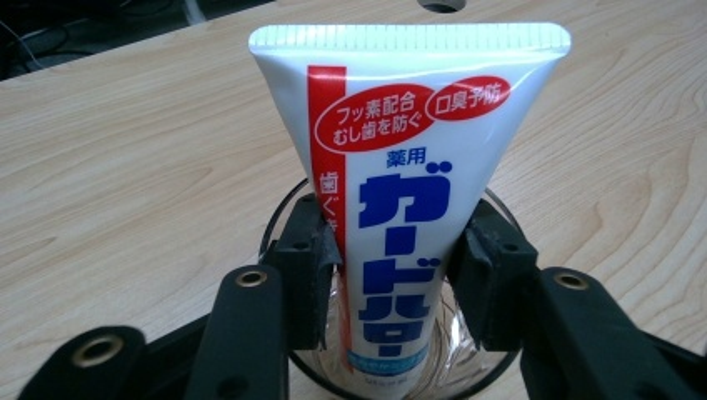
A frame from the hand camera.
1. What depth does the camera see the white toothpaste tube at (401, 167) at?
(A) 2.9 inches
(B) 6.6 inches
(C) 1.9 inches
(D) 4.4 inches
A
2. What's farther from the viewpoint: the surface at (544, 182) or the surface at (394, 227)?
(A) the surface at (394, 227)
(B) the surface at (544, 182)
B
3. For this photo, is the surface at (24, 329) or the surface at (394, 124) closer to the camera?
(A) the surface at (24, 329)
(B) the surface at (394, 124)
B
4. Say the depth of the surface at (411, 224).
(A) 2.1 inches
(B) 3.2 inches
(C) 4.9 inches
B
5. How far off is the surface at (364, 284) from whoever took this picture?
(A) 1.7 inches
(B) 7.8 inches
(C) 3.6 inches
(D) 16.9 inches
C
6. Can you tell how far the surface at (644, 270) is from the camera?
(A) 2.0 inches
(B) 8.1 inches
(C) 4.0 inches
B
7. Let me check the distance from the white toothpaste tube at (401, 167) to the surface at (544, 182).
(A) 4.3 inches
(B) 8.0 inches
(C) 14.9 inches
B
